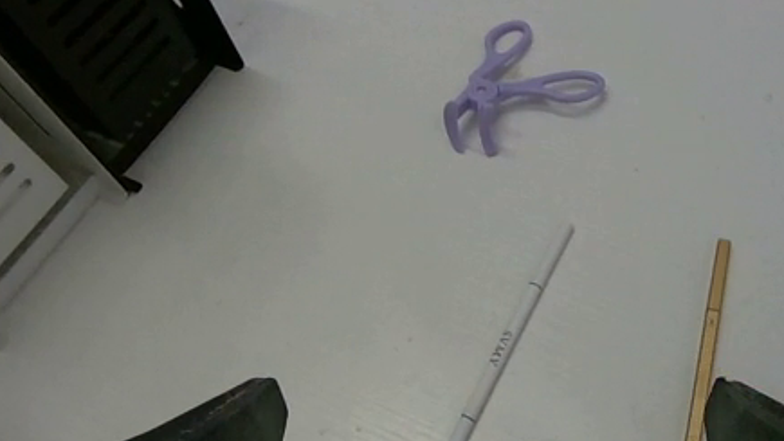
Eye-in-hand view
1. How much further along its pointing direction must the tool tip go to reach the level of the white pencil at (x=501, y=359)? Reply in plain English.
Projected onto the approach axis, the distance from the fingertips to the white pencil at (x=501, y=359) comes to 11.3cm.
